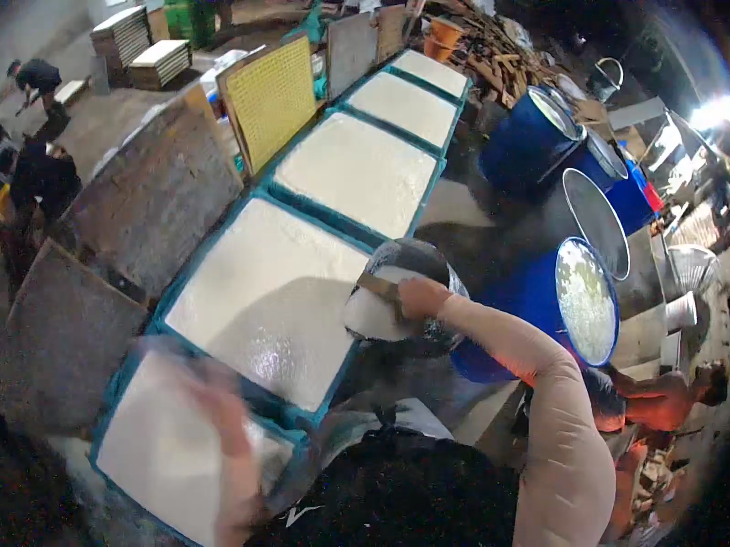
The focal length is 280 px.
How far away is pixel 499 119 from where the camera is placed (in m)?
1.958

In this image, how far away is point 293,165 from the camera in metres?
0.882

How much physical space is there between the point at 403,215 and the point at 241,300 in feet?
1.883

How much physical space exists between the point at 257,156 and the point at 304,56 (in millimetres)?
431

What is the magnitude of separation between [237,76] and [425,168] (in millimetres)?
739

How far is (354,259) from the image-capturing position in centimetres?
79.0

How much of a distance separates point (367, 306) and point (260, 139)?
641 mm

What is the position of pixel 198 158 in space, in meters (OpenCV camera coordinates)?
(-0.438, -0.313, 0.602)

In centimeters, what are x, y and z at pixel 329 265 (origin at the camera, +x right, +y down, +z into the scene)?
(-9.9, -2.3, 77.8)

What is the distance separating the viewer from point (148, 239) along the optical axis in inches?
21.47

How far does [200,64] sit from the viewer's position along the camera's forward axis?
1.991 m

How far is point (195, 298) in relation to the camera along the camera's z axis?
2.189ft

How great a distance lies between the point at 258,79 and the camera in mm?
649

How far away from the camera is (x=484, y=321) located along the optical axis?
16.49 inches

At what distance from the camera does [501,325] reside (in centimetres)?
40.0

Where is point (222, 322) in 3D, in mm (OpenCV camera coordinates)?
(-377, 132, 668)
